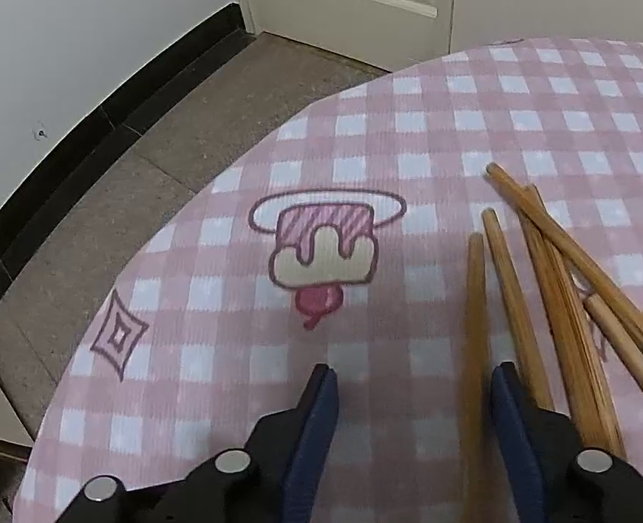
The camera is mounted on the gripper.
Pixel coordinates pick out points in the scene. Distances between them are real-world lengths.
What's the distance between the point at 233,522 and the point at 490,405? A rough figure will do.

approx. 76 mm

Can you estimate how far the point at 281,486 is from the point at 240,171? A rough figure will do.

approx. 125 mm

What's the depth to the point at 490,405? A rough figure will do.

approx. 114 mm

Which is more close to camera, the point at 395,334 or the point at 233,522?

the point at 233,522

